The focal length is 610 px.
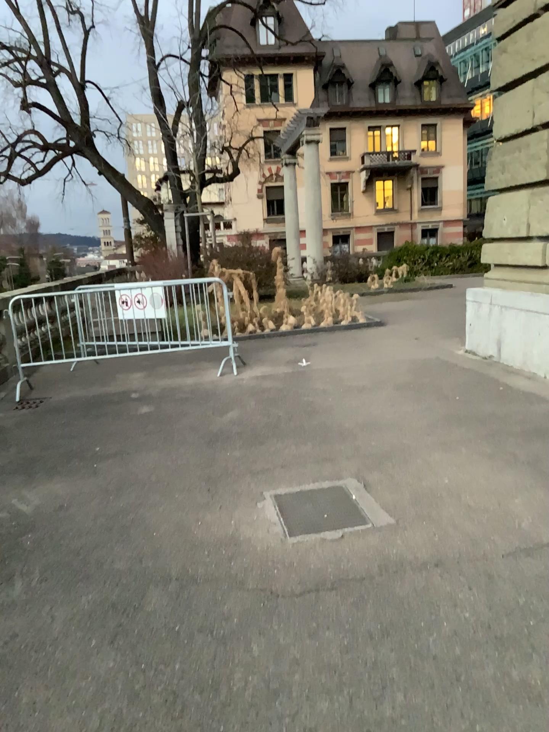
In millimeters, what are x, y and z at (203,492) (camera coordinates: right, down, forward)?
(-429, 817, 3705)

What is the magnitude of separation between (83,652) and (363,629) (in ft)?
3.45

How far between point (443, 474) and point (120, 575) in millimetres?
1917

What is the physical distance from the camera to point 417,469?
3.74 m

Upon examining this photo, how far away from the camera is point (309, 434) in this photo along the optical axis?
4.61 metres

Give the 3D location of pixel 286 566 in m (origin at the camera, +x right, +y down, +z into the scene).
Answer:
(0.06, 0.94, 2.75)

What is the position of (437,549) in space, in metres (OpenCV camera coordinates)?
(0.75, 0.87, 2.77)

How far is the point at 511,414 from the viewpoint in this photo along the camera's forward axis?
15.1ft

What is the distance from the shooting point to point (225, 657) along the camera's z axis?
7.09 feet

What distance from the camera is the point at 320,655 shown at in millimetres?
2133

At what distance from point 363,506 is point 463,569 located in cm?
78

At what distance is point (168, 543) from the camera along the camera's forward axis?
3080mm

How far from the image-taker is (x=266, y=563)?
279 centimetres

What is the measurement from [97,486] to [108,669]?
6.18 ft

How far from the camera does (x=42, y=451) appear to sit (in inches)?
188

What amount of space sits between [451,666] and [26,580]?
1.94 metres

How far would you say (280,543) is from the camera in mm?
2967
